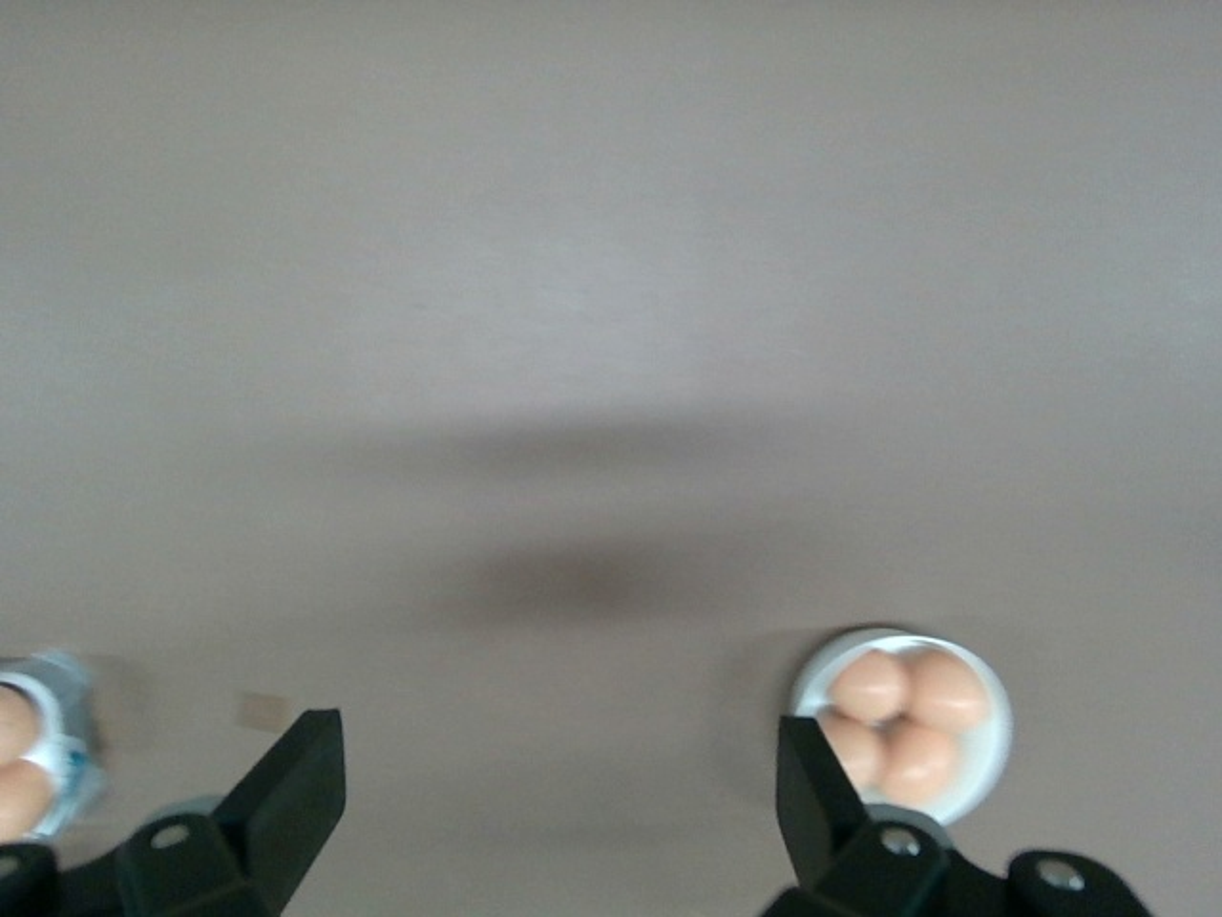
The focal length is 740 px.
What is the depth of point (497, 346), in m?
0.422
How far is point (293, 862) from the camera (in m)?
0.127
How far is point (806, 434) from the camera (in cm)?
43.7
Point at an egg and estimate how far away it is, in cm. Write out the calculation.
Location: (948, 702)
Opposite edges: (948, 730), (951, 654)
Apparent span = sqrt((951 - 948)**2 + (730 - 654)**2) = 76 px
True span ~ 4.2 cm
Distance = focal length * true span / apparent span = 740 * 4.2 / 76 = 40.9 cm
